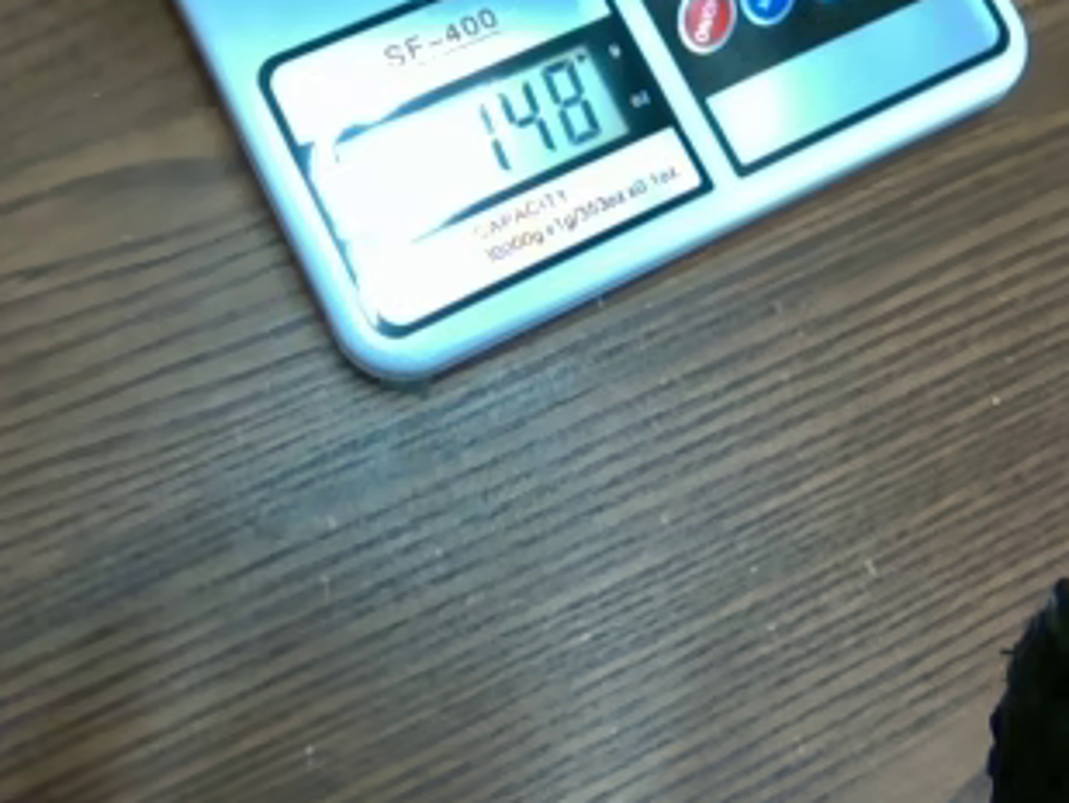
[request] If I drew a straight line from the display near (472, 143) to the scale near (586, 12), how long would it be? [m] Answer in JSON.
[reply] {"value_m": 0.035}
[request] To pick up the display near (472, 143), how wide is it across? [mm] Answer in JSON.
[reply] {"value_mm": 21}
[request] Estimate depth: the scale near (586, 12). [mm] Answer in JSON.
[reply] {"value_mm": 214}
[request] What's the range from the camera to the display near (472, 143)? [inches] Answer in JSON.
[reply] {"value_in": 8.1}
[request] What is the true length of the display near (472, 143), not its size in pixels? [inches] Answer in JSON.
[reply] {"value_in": 2.2}
